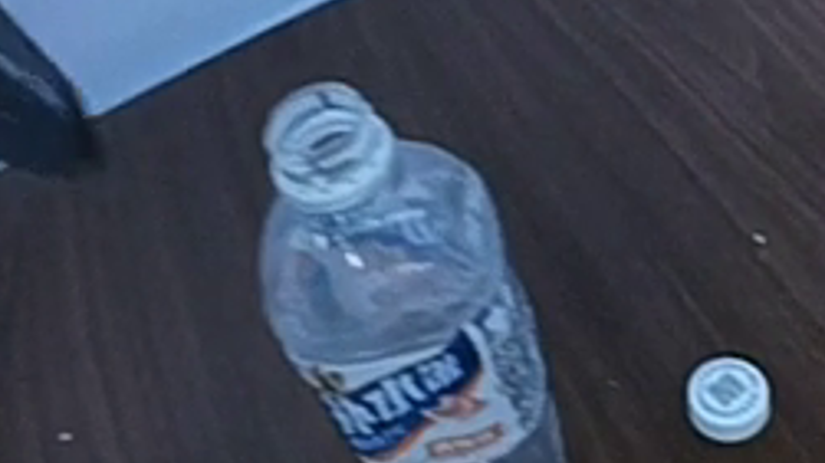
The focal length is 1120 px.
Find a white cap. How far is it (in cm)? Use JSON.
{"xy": [724, 395], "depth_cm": 41.3}
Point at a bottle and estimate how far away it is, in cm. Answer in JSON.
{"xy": [396, 307], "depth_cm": 29.3}
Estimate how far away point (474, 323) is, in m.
0.304
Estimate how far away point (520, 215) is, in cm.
49.2
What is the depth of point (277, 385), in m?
0.465
